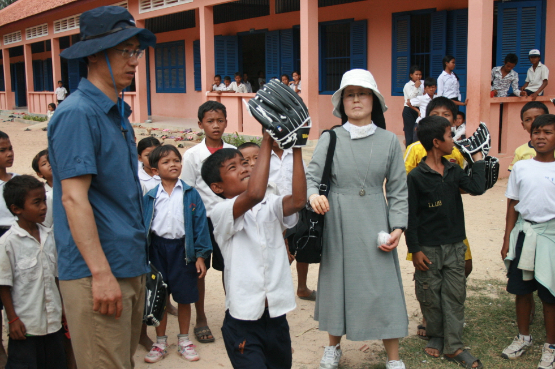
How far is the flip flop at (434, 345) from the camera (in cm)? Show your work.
Endpoints: (434, 337), (434, 357)
Actual span ≈ 13.3 cm
Span in pixels = 357 − 337 = 20 px
Focal length ≈ 500 px
Distance from the camera = focal length × actual span / span in pixels = 500 × 13.3 / 20 = 332.5 cm
